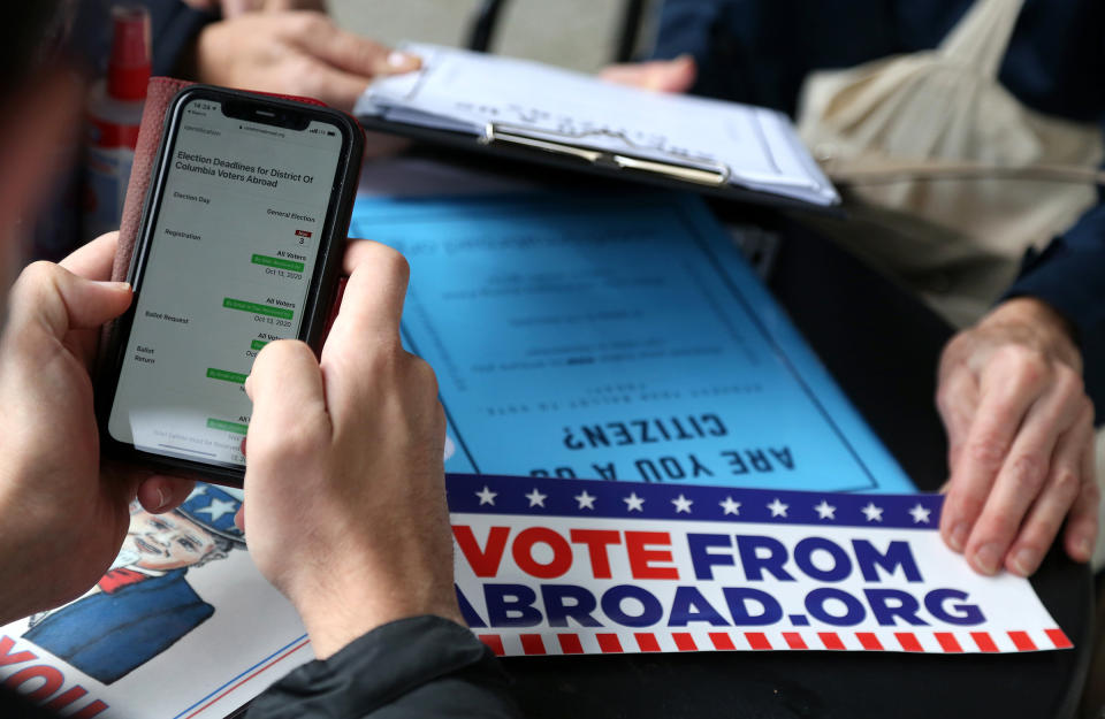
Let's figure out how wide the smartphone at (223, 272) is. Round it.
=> The smartphone at (223, 272) is approximately 0.07 meters in width.
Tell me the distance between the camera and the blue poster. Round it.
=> Along the camera's viewing axis, the blue poster is 0.67 meters out.
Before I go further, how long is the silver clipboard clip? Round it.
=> The length of the silver clipboard clip is about 0.11 meters.
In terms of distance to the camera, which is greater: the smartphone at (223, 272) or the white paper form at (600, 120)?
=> Between the white paper form at (600, 120) and the smartphone at (223, 272), the one that lies farther from the camera is the white paper form.
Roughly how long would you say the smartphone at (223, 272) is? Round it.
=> The longest measurement of the smartphone at (223, 272) is around 0.14 meters.
